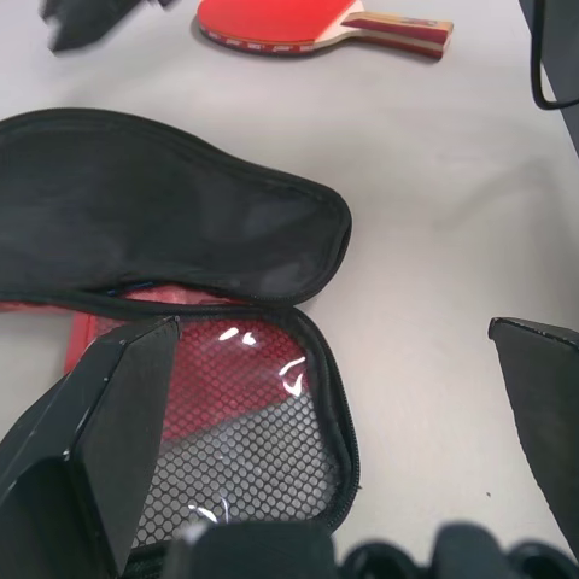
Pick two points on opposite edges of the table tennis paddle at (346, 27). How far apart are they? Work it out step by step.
Real span ≈ 24.4 cm
Endpoints: (199, 23), (451, 30)
Span in pixels = √((451 − 199)² + (30 − 23)²) = 252 px
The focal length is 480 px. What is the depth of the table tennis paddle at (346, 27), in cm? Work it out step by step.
Depth = focal length × real span ÷ span in pixels = 480 × 24.4 ÷ 252 = 46.5 cm
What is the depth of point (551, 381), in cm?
8.0
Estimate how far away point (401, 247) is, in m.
0.295
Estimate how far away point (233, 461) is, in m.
0.221
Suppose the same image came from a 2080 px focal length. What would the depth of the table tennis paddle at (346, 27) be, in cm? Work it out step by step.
Depth = focal length × real span ÷ span in pixels = 2080 × 24.4 ÷ 252 = 201.4 cm
